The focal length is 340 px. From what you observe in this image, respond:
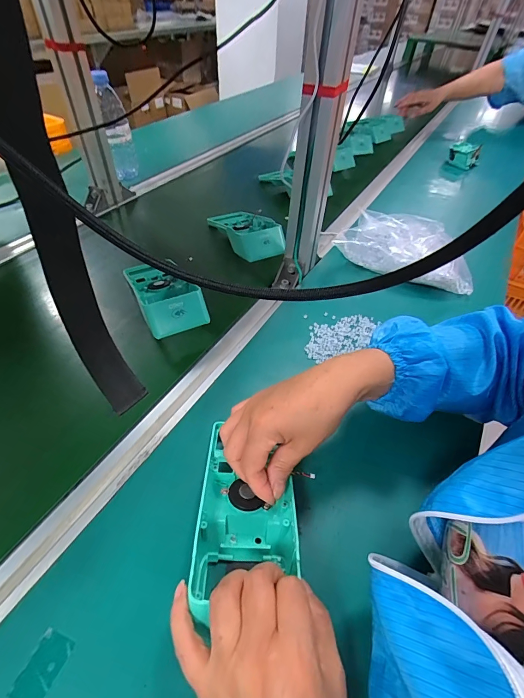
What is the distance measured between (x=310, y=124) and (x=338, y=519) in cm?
44.0

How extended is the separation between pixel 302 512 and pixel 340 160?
84.9 cm

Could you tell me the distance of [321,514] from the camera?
0.326 m

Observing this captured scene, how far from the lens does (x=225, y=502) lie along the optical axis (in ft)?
1.014

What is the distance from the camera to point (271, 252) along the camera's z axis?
0.587 metres

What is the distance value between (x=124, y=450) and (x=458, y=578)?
30.8cm

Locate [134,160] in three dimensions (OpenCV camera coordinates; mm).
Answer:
(-303, -448, 817)

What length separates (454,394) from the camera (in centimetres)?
31.9

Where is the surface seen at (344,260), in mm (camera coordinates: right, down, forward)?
(143, -153, 593)

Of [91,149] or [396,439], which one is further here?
[91,149]

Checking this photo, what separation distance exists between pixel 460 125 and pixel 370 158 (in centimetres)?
57.1

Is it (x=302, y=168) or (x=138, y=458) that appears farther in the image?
(x=302, y=168)

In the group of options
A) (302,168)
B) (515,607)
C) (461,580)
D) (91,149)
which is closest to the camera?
(515,607)

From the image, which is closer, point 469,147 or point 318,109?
point 318,109

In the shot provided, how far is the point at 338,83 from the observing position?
0.378 meters

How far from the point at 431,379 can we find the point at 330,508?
15.4 cm

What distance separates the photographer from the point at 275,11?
1.600m

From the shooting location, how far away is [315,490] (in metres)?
0.336

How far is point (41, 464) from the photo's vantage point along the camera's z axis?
0.805 m

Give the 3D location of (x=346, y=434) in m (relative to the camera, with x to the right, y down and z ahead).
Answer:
(0.090, 0.091, 0.367)

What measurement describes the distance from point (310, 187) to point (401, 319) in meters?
0.260

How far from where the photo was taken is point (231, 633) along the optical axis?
0.210 m

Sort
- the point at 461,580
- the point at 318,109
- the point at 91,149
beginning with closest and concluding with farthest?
1. the point at 461,580
2. the point at 318,109
3. the point at 91,149
